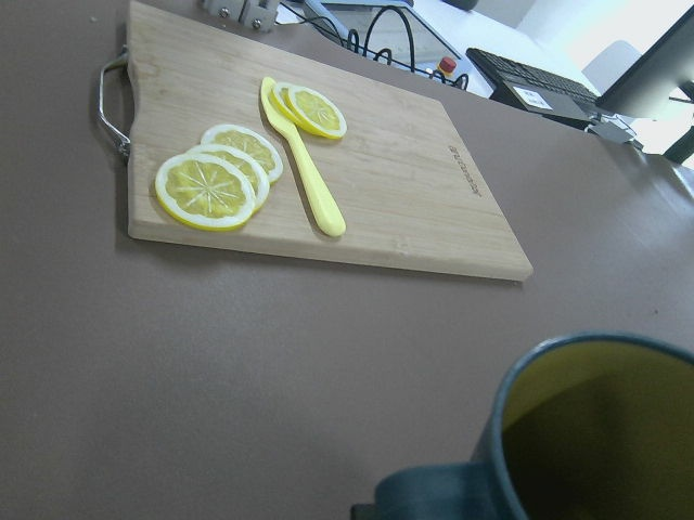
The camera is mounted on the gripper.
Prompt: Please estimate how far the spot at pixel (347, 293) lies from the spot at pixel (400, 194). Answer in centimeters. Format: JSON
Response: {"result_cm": 11.6}

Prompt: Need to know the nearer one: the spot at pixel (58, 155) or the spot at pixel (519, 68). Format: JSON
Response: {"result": "spot at pixel (58, 155)"}

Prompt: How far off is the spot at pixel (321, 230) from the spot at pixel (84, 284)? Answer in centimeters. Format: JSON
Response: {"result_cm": 14.7}

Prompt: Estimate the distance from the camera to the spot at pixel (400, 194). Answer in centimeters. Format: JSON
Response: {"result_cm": 41.5}

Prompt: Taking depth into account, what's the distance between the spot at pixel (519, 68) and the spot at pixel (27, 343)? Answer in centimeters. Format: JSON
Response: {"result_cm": 116.4}

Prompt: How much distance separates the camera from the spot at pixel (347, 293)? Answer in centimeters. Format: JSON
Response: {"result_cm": 34.0}

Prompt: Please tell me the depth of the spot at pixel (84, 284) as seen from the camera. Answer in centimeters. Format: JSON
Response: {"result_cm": 25.7}

